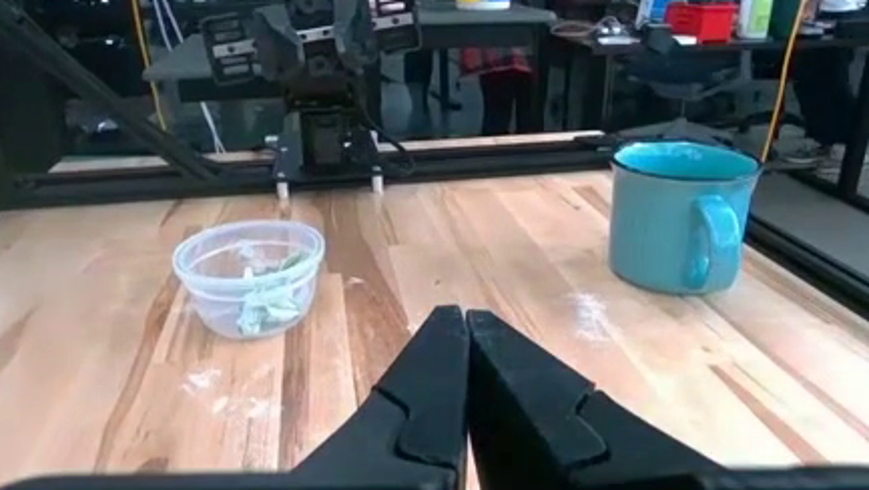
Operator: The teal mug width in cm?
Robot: 9.8
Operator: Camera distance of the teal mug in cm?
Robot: 46.8
